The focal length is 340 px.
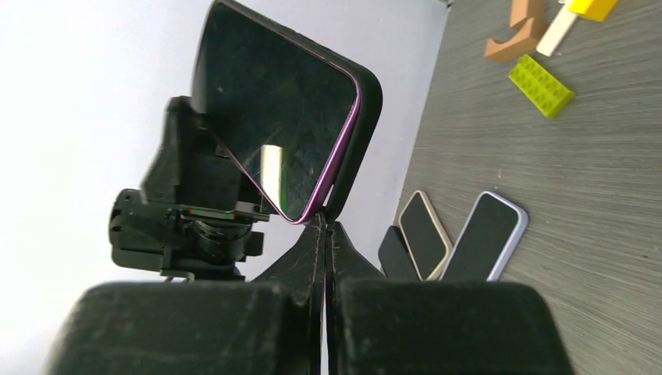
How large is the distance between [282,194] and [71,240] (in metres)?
0.631

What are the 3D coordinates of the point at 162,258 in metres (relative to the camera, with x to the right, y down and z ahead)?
(-0.155, 0.064, 0.305)

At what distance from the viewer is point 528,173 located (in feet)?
1.225

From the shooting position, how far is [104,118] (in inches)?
23.07

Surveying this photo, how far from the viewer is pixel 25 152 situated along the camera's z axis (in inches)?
22.21

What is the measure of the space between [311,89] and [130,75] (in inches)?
22.98

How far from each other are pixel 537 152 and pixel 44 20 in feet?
2.481

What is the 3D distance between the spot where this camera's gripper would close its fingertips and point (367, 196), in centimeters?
57.9

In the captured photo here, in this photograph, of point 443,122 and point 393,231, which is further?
point 393,231

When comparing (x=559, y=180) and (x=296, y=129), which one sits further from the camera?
(x=559, y=180)

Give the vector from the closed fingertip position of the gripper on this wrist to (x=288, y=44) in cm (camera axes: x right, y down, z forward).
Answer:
(-1.7, -8.3, 0.5)

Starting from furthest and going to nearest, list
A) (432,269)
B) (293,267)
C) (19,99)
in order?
(19,99), (432,269), (293,267)

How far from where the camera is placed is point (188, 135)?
0.688 ft

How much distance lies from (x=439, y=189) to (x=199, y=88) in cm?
40.9

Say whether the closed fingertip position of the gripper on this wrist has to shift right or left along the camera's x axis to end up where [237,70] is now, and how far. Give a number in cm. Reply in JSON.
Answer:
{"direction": "left", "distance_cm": 5.0}

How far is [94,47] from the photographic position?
56.8 centimetres

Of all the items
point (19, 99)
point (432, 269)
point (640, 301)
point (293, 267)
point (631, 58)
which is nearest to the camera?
point (293, 267)

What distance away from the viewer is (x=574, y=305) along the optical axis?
0.957 ft

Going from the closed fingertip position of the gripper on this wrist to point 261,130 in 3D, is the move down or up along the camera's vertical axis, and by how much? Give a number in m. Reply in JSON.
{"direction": "up", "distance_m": 0.047}

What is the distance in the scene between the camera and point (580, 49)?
1.133 ft

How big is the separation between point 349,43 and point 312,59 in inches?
22.88

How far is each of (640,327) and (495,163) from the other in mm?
224

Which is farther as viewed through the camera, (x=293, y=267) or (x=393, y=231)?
(x=393, y=231)

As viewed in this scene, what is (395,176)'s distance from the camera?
73.2 cm

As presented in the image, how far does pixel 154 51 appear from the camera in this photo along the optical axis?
1.942 ft

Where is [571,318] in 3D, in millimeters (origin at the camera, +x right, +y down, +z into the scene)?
(209, 113, 292)

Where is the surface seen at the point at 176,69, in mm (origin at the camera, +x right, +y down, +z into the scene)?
(-281, -213, 603)
